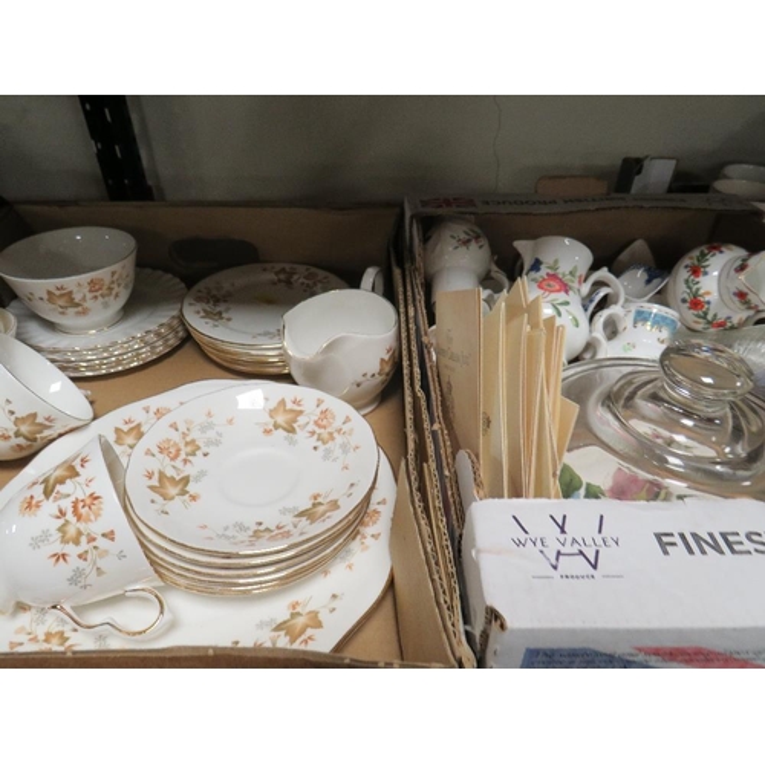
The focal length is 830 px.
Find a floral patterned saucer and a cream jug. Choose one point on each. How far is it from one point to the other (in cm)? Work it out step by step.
Floral patterned saucer: pixel (251, 472), depth: about 47.9 cm
Cream jug: pixel (343, 345), depth: about 47.8 cm
Gap across the image: about 9.1 cm
Depth gap = 47.9 - 47.8 = 0.1 cm
Straight-line distance = sqrt(gap across the image^2 + depth gap^2) = sqrt(9.1^2 + 0.1^2) = 9.1 cm
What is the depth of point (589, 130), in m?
0.610
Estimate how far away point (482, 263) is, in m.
0.543
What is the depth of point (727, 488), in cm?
39.3
